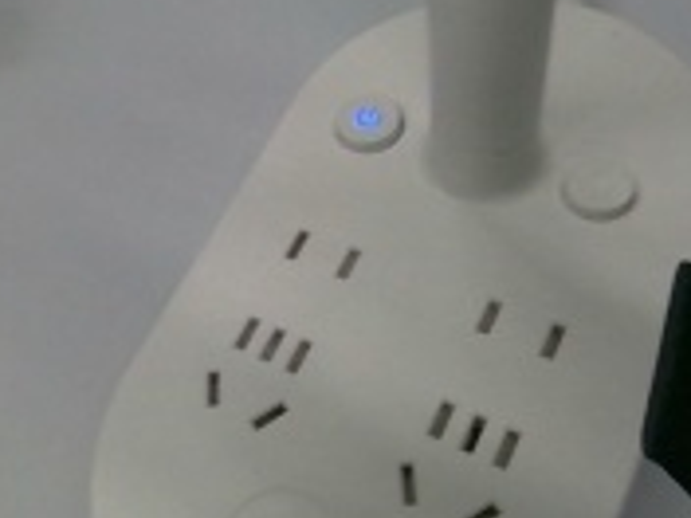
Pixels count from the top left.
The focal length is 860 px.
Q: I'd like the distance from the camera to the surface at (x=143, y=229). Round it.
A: 9 in
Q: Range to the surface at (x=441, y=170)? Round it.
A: 8 in
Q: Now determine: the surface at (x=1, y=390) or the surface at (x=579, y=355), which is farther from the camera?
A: the surface at (x=1, y=390)
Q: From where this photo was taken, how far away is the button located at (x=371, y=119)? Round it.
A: 8 in
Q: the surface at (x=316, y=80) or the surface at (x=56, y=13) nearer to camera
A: the surface at (x=316, y=80)
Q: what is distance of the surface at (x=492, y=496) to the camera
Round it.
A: 7 in
